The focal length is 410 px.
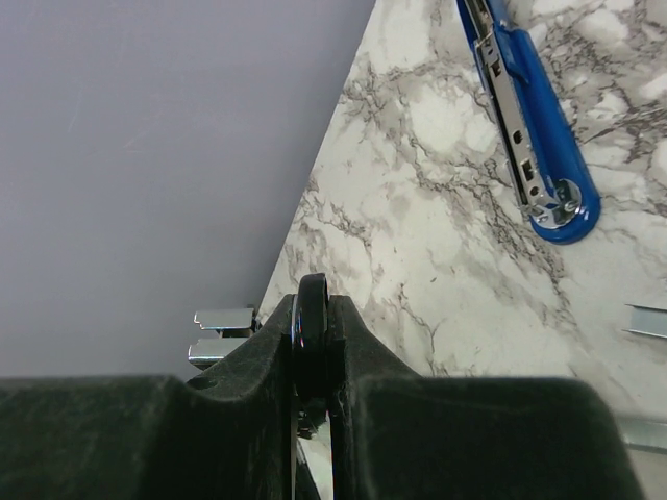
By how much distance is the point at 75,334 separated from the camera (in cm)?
55.1

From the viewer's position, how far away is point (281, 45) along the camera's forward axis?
48.2 centimetres

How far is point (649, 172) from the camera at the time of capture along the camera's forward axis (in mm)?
197

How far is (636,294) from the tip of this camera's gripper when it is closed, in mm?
156

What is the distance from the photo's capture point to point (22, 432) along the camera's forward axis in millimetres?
31

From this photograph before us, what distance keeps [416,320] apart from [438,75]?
8.09 inches

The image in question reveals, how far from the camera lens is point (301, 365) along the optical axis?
10.3cm

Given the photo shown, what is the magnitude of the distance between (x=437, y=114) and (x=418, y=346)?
0.189m

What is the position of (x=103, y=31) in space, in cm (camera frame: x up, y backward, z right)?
(22.4, -41.3, -23.6)

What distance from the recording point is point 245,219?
1.859 ft

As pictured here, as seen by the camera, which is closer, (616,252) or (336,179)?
(616,252)

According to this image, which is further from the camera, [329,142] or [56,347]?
[56,347]

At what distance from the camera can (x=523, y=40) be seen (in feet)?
0.865

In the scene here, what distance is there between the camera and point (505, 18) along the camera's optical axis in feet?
0.894

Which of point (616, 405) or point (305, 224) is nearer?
point (616, 405)

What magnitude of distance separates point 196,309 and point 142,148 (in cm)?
24.4

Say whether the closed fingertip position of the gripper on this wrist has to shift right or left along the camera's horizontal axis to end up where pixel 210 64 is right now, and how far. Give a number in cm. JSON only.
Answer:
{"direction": "left", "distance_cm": 13.6}

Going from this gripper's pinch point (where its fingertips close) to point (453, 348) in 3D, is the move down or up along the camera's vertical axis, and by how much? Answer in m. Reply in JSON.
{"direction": "down", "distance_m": 0.048}

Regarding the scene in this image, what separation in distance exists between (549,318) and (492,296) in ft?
0.134

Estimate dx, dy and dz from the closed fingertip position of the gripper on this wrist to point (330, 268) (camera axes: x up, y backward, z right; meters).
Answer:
(0.001, -0.293, 0.002)

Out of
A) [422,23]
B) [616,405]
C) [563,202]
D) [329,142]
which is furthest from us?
[329,142]

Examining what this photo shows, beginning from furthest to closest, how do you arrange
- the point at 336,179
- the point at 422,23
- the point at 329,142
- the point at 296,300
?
the point at 329,142
the point at 336,179
the point at 422,23
the point at 296,300

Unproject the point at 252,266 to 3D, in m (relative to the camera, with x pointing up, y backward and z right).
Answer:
(-0.021, -0.605, -0.122)

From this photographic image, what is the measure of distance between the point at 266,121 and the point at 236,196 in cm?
10.6

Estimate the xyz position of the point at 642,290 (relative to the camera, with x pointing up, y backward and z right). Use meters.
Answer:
(-0.018, -0.191, 0.144)

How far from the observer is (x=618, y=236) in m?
0.203

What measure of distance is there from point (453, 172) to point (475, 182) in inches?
1.01
